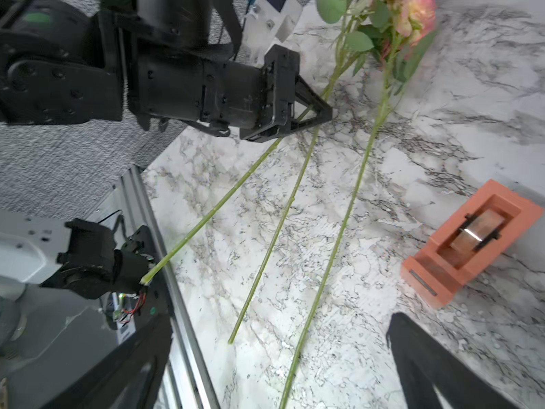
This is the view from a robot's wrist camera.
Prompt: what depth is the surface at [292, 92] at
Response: 20.1 cm

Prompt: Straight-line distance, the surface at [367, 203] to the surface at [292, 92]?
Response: 18.2 cm

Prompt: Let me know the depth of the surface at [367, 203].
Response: 30.9 cm

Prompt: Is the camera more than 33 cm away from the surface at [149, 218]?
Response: yep

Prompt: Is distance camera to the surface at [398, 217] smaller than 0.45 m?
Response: yep

